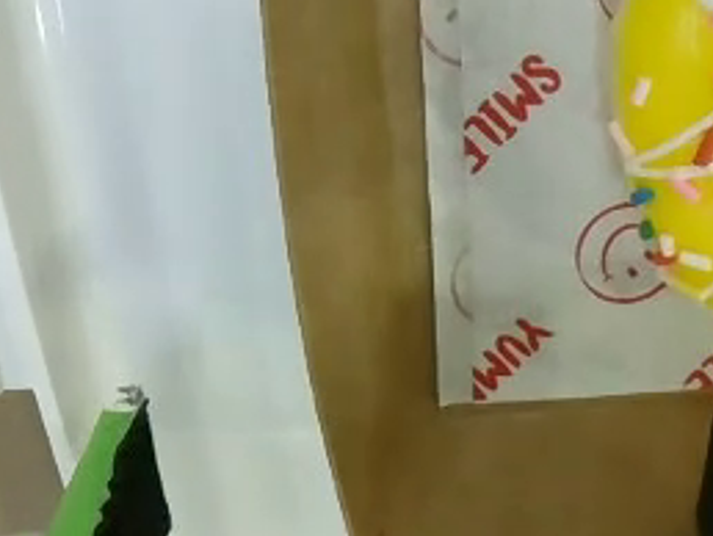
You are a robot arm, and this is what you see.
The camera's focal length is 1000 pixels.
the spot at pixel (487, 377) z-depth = 0.17 m
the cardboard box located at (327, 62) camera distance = 0.13 m
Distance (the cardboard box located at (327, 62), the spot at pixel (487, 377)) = 0.07 m
